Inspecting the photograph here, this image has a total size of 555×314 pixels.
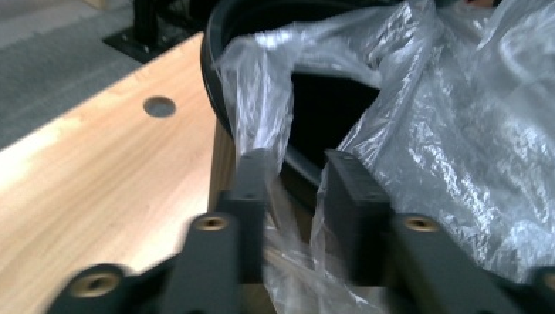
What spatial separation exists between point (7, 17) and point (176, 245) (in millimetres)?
1826

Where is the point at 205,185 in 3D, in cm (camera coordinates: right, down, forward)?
(-9.8, 3.8, 41.4)

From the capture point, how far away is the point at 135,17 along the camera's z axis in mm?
1505

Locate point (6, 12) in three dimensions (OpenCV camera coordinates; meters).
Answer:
(-1.353, -0.723, 1.494)

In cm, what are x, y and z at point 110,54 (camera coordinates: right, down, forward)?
(-82.9, -50.6, 149.5)

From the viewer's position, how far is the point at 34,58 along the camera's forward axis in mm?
1349

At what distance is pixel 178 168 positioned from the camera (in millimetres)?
420

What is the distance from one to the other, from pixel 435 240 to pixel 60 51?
1.794m

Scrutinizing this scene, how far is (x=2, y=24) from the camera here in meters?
1.428

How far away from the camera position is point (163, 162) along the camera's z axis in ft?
1.375

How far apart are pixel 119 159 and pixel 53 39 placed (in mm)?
1494

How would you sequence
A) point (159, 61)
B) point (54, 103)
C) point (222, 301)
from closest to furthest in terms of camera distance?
point (222, 301)
point (159, 61)
point (54, 103)

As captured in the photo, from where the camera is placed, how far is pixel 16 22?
1.469m

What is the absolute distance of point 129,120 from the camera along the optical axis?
0.449m

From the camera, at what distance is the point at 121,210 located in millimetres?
360

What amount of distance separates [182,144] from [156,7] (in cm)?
137.8

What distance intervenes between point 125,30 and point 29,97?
626 mm

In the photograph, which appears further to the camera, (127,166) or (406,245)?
(127,166)

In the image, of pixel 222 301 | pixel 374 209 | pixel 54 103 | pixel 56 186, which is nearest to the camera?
pixel 222 301

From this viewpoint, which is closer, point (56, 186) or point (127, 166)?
point (56, 186)

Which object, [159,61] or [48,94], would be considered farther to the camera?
[48,94]

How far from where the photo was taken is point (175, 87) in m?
0.521

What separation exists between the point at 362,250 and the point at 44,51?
178.9 cm
